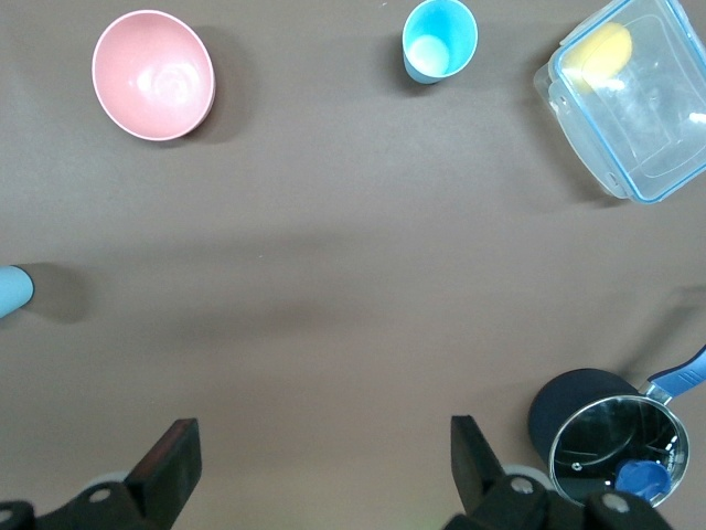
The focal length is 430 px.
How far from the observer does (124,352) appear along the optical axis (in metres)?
0.589

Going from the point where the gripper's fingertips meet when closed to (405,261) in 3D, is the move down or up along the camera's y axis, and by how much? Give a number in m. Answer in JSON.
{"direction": "up", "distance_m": 0.067}

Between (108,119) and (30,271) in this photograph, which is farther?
(30,271)

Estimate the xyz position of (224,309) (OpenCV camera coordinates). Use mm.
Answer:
(-177, 58, 574)

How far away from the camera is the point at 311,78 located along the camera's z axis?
513mm

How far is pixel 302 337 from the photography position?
581mm

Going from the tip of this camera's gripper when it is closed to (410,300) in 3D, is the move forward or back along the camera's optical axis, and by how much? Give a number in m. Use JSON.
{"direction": "forward", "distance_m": 0.405}

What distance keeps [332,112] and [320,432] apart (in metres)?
0.436

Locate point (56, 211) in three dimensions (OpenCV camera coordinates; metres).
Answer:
(-0.388, -0.072, 0.549)

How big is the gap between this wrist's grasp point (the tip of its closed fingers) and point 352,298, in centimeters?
40.6

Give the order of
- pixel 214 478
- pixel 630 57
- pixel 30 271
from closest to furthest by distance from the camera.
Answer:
pixel 630 57 → pixel 30 271 → pixel 214 478

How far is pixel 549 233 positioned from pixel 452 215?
0.421 ft

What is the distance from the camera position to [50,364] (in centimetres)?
59.3

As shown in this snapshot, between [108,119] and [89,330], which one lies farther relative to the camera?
[89,330]

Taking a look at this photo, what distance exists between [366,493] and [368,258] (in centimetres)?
35.4

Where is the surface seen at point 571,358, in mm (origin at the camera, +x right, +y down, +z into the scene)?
(298, 126, 584)

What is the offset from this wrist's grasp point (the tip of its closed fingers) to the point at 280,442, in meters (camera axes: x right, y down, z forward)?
(-0.097, 0.194, 0.451)

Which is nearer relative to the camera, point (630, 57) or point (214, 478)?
point (630, 57)

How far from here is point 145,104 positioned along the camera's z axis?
1.651 ft

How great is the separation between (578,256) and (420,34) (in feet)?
1.118

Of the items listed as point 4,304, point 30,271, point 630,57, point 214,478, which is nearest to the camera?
point 630,57

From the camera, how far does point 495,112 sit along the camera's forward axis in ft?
1.701

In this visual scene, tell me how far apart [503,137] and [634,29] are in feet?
0.540

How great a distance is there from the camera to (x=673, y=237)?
54.8cm

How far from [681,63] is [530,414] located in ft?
1.516

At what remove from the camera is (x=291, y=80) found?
514 mm

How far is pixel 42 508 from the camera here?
640 millimetres
